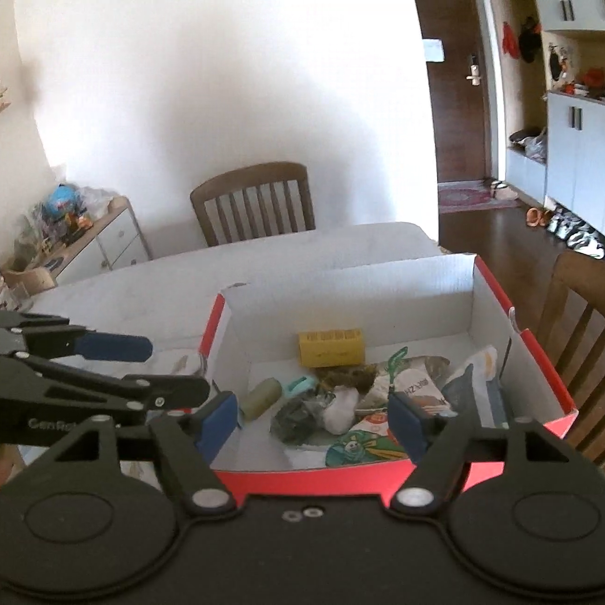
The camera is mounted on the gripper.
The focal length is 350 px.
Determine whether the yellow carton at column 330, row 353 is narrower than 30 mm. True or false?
False.
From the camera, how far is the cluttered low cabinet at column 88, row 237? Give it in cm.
103.2 cm.
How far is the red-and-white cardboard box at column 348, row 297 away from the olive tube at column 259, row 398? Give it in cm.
14.1 cm.
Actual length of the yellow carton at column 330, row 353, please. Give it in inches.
2.8 in.
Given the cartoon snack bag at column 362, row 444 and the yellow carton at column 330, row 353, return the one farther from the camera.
The yellow carton.
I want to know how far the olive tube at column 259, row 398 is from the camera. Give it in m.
0.353 m.
